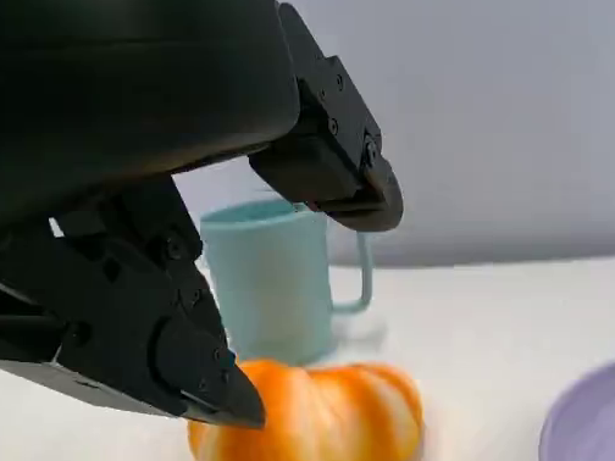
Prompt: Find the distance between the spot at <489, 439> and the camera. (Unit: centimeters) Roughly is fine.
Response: 22 cm.

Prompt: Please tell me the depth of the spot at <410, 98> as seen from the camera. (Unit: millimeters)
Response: 446 mm.

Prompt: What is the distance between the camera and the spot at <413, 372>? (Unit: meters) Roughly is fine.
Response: 0.28 m.

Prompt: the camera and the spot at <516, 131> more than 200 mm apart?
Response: Yes.

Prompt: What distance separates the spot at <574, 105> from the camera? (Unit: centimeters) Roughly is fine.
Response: 42 cm.

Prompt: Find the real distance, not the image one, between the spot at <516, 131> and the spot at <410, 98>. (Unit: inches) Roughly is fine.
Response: 4 in.

